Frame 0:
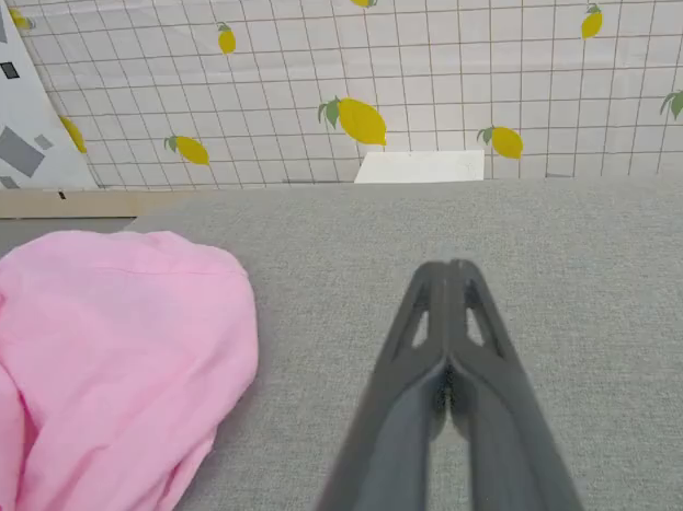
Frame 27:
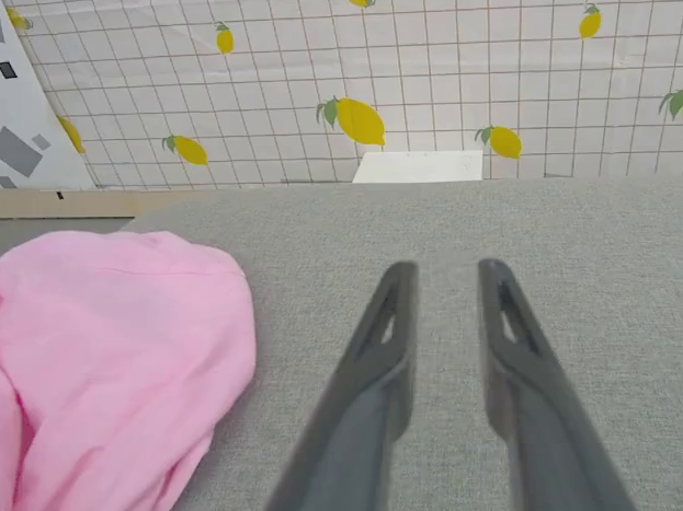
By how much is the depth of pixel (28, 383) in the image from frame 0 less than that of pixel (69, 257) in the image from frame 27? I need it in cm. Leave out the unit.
5.0
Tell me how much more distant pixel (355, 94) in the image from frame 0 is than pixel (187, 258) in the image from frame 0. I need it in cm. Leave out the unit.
59.4
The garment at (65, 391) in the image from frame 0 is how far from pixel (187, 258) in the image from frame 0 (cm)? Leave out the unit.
10.7
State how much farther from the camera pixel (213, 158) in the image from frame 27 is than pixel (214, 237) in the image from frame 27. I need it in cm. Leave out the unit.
64.6
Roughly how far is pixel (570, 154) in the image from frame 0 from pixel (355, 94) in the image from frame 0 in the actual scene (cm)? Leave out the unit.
39.4
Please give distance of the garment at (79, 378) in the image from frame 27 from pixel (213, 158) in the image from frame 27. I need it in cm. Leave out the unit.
87.1
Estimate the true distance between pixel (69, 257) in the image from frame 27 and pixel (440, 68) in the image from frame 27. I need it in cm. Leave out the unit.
70.9
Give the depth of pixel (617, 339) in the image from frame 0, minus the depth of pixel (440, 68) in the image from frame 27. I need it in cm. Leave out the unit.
-60.1
